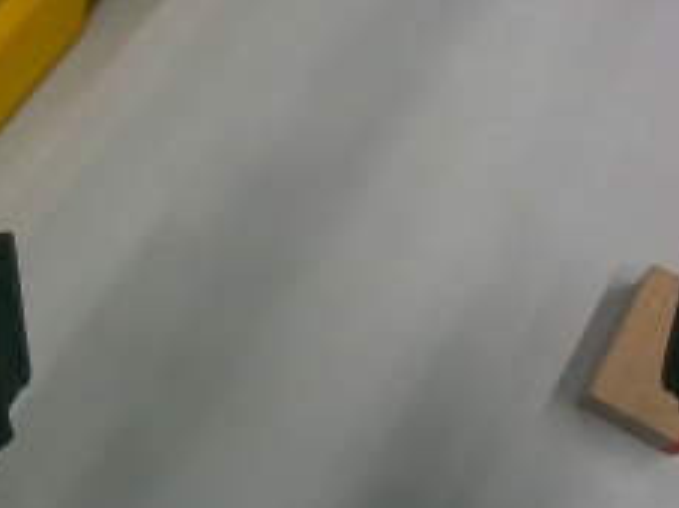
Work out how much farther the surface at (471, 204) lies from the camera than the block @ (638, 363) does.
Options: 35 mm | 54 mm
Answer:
35 mm
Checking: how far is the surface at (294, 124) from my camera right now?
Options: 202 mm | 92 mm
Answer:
202 mm
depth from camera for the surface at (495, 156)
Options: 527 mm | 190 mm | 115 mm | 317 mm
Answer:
190 mm
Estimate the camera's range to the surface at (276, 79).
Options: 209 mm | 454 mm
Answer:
209 mm
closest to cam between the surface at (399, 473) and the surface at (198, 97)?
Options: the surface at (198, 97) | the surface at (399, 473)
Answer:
the surface at (399, 473)
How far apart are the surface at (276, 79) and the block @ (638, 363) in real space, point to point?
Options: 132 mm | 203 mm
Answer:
132 mm
